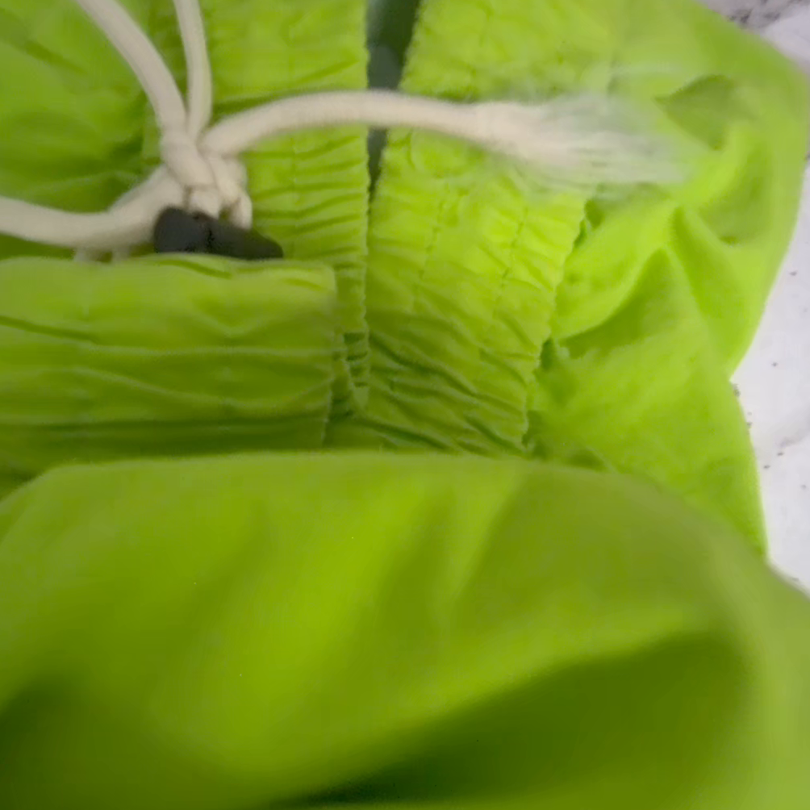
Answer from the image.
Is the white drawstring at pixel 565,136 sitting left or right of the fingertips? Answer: right
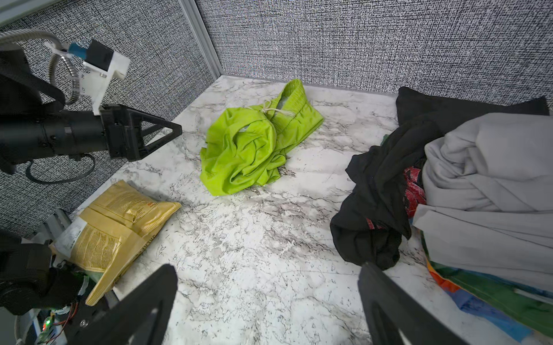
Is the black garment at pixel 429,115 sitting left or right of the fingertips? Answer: right
